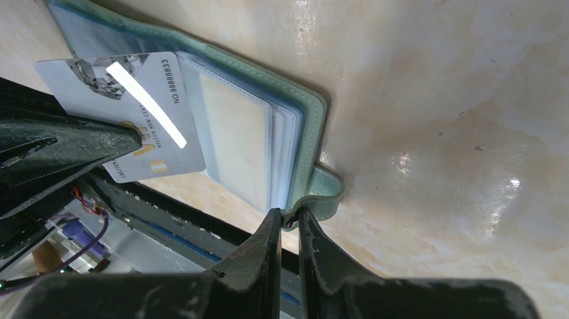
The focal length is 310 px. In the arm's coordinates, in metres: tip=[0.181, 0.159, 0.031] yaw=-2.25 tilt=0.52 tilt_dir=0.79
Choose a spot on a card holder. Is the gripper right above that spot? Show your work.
Card holder: pixel (317, 186)
Spot straight below the gripper: (308, 189)
Error right in the image ≈ 0.003 m
Error up in the image ≈ 0.003 m
Image right, in the arm's axes = (cos(yaw), sin(yaw)) = (cos(-2.25), sin(-2.25)) = (-0.628, -0.778)
Image up, in the arm's axes = (-sin(yaw), cos(yaw)) = (0.778, -0.628)
Move = error right × image right + error up × image up = 0.003 × (-0.628, -0.778) + 0.003 × (0.778, -0.628) = (0.000, -0.004) m
Target = tip + move = (0.181, 0.159) + (0.000, -0.004) = (0.181, 0.155) m
Length of the move = √(0.000² + (-0.004)²) = 0.004 m
Lined up (within 0.02 m)? 0.004 < 0.02, so yes
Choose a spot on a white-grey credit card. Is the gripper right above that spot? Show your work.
White-grey credit card: pixel (119, 89)
Spot straight below the gripper: (308, 189)
Error right in the image ≈ -0.088 m
Error up in the image ≈ 0.046 m
Image right, in the arm's axes = (cos(yaw), sin(yaw)) = (cos(-2.25), sin(-2.25)) = (-0.628, -0.778)
Image up, in the arm's axes = (-sin(yaw), cos(yaw)) = (0.778, -0.628)
Move = error right × image right + error up × image up = -0.088 × (-0.628, -0.778) + 0.046 × (0.778, -0.628) = (0.091, 0.040) m
Target = tip + move = (0.181, 0.159) + (0.091, 0.040) = (0.272, 0.199) m
Length of the move = √(0.091² + 0.040²) = 0.099 m
Lined up (within 0.02 m)? 0.099 ≥ 0.02, so no
